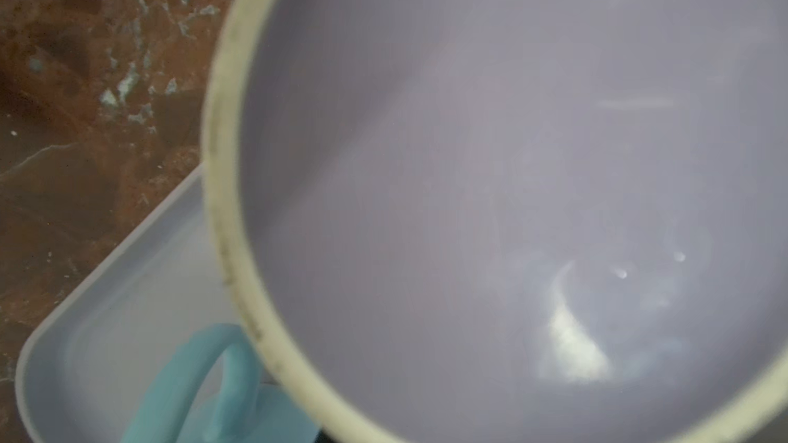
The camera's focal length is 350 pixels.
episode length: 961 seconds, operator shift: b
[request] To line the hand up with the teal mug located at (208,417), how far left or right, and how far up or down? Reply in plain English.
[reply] 63 millimetres left and 26 millimetres down in the gripper's own frame.
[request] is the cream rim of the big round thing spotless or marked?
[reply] it's marked, with some dark smudges along the edge.
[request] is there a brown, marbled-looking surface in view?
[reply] yes, there's one showing on the left side.
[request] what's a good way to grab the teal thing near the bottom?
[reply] hook or pinch it by its curved handle and lift it gently.
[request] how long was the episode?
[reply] the episode was 961 seconds long.
